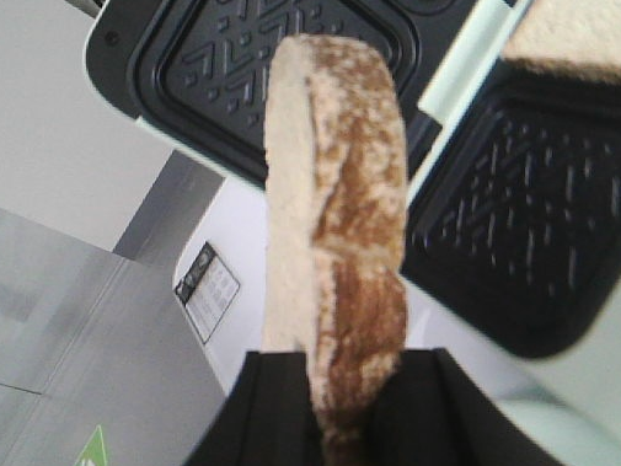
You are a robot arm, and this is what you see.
From the lens, the spot at [507, 105] is about 32 centimeters away.
Of the spot at [122, 25] and the spot at [296, 62], the more remote from the camera is the spot at [122, 25].
Measured from the camera, the closer of the spot at [501, 65] and the spot at [358, 146] is the spot at [358, 146].
Checking the spot at [38, 39] against the spot at [416, 167], the one with less depth is the spot at [416, 167].
The straight-line distance between the spot at [507, 105] and the spot at [501, 65] is 3 centimeters.
